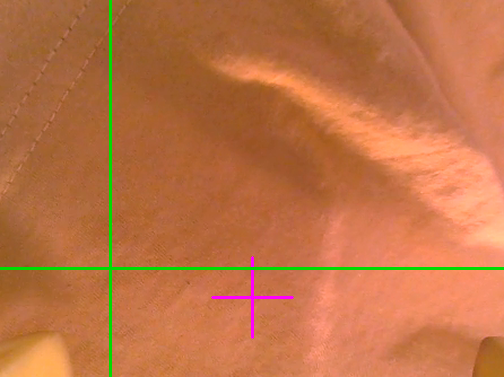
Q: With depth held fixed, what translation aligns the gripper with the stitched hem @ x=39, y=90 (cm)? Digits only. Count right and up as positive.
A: [-5.1, +5.0]
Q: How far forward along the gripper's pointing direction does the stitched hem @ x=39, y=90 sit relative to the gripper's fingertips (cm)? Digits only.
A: 2.8
